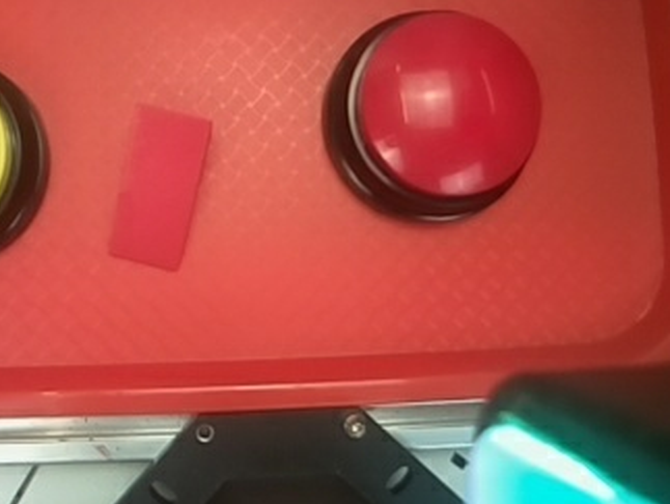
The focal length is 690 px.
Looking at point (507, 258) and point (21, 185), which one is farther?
point (507, 258)

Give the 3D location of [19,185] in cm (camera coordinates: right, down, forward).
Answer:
(-12.3, -2.6, 25.6)

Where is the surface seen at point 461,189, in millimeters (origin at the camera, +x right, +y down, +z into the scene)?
(49, -24, 273)

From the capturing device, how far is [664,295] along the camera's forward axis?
316 millimetres

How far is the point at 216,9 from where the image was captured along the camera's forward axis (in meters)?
0.290

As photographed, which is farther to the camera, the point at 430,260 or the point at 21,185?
the point at 430,260

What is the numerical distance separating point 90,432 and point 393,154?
0.168 meters

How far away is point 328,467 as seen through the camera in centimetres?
27.1

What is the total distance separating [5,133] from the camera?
247 millimetres

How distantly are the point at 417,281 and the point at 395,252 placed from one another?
16 millimetres

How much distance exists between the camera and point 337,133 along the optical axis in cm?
28.3

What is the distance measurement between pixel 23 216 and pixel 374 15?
0.174 meters

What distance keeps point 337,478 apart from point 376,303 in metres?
0.074

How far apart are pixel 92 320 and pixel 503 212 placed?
18.2 cm

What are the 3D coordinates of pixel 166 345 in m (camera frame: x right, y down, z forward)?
(-0.070, 0.039, 0.282)

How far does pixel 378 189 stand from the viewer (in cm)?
28.3

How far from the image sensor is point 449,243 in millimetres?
304

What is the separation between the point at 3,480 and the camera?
271mm

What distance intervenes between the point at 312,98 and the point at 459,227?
0.277 feet

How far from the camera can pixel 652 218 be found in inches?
12.60
